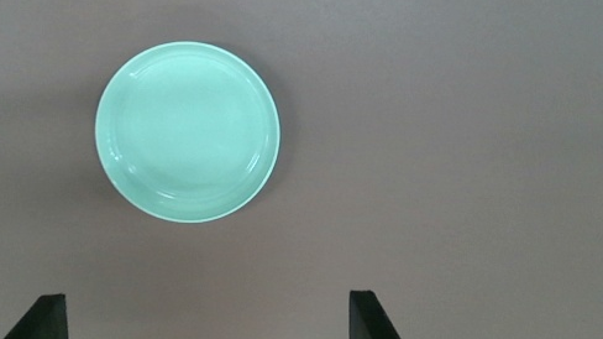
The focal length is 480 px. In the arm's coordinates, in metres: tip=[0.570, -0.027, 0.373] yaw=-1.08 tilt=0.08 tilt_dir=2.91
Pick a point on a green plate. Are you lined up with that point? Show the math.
Green plate: pixel (185, 124)
Where the gripper would land: (245, 119)
Error right in the image ≈ -0.066 m
Error up in the image ≈ -0.004 m
Image right, in the arm's axes = (cos(yaw), sin(yaw)) = (cos(-1.08), sin(-1.08)) = (0.471, -0.882)
Image up, in the arm's axes = (-sin(yaw), cos(yaw)) = (0.882, 0.471)
Move = error right × image right + error up × image up = -0.066 × (0.471, -0.882) + (-0.004) × (0.882, 0.471) = (-0.035, 0.056) m
Goal = tip + move = (0.570, -0.027) + (-0.035, 0.056) = (0.535, 0.029) m
Length of the move = √((-0.035)² + 0.056²) = 0.066 m
Lined up (within 0.02 m)? 0.066 ≥ 0.02, so no
